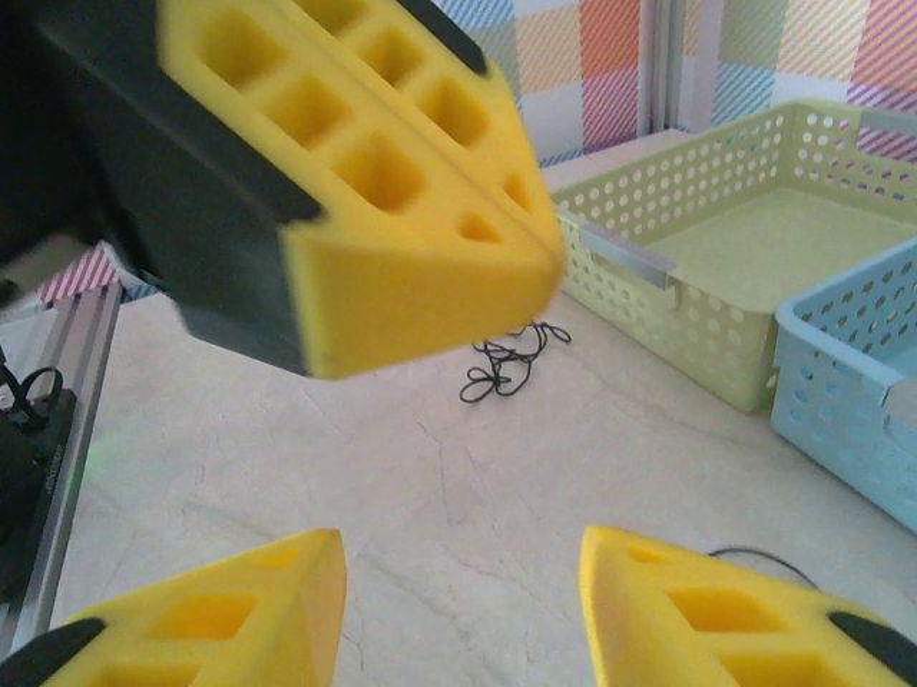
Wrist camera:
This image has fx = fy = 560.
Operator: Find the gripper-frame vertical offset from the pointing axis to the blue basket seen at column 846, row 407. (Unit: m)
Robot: Move 0.067 metres down.
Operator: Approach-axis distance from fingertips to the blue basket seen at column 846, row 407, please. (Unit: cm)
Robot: Approx. 15.3 centimetres.
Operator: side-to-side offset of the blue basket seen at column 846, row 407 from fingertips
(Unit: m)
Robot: It comes to 0.181 metres to the right.
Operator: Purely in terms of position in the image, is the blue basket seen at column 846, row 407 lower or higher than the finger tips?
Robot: In the image, the blue basket seen at column 846, row 407 appears higher than the finger tips.
